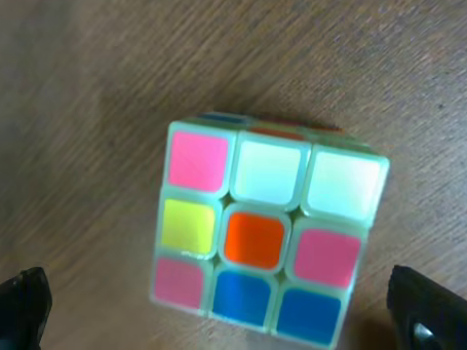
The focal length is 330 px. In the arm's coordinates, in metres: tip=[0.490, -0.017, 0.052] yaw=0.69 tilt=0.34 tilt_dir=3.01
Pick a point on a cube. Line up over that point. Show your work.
Cube: pixel (270, 241)
Where the gripper would land: (210, 285)
Gap right in the image ≈ 0.016 m
Gap up in the image ≈ 0.015 m
Image right, in the arm's axes = (cos(yaw), sin(yaw)) = (cos(0.69), sin(0.69)) = (0.771, 0.637)
Image up, in the arm's axes = (-sin(yaw), cos(yaw)) = (-0.637, 0.771)
Move = gap right * image right + gap up * image up = 0.016 * (0.771, 0.637) + 0.015 * (-0.637, 0.771) = (0.003, 0.022) m
Target = tip + move = (0.490, -0.017) + (0.003, 0.022) = (0.493, 0.005) m
Distance to move = sqrt(0.003^2 + 0.022^2) = 0.022 m
Lined up already (within 0.02 m)? 0.022 >= 0.02, so no
